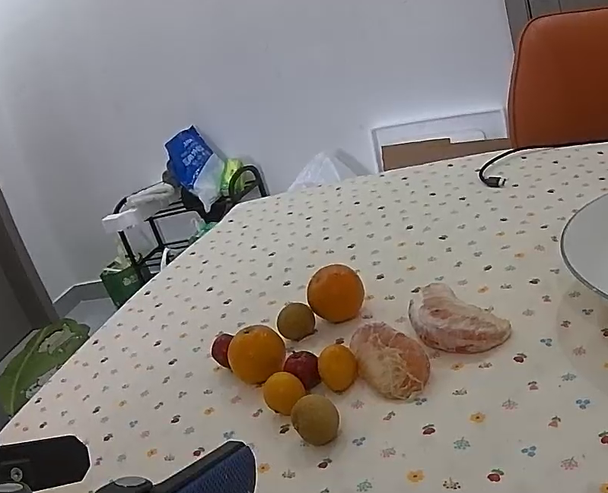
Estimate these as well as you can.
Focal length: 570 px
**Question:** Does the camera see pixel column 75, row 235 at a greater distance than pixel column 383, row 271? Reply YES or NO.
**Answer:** YES

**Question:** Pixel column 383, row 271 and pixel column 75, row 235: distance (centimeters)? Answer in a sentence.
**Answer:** Pixel column 75, row 235 lies at a distance from pixel column 383, row 271 of about 254.7 cm.

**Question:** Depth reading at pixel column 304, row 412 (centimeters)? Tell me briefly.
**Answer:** The camera depth at pixel column 304, row 412 is 28.8 cm.

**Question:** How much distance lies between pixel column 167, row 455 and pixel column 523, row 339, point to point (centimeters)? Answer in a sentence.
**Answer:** The 3D distance between pixel column 167, row 455 and pixel column 523, row 339 comes to 22.7 cm.

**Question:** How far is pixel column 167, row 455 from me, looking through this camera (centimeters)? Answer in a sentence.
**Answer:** Pixel column 167, row 455 appears at a camera distance of 32.6 cm.

